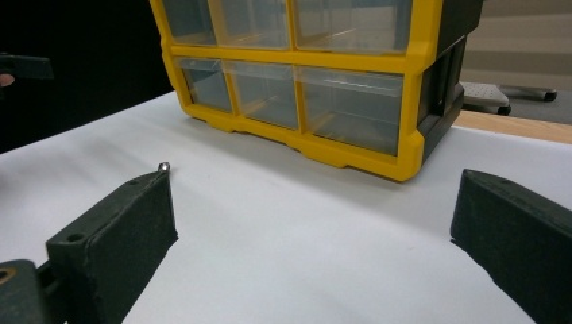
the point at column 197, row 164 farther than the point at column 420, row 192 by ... 10.1cm
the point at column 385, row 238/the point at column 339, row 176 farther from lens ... the point at column 339, row 176
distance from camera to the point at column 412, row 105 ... 23.7cm
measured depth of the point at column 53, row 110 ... 120.4cm
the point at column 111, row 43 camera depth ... 128.8cm
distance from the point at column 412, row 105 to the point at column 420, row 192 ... 8.2cm
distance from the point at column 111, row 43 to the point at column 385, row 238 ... 147.6cm
